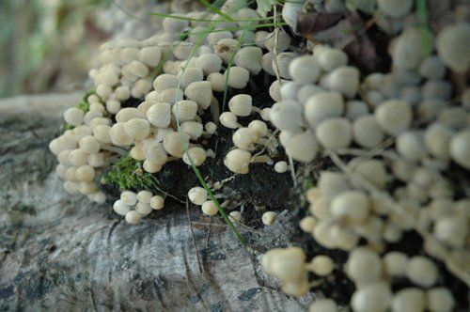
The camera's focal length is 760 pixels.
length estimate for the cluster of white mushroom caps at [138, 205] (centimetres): 1.6
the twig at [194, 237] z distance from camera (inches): 8.9
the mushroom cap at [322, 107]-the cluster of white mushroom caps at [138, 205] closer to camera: mushroom cap
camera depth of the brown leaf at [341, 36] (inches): 7.7
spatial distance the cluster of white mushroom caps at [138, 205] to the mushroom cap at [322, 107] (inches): 3.0
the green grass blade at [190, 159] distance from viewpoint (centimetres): 21.2
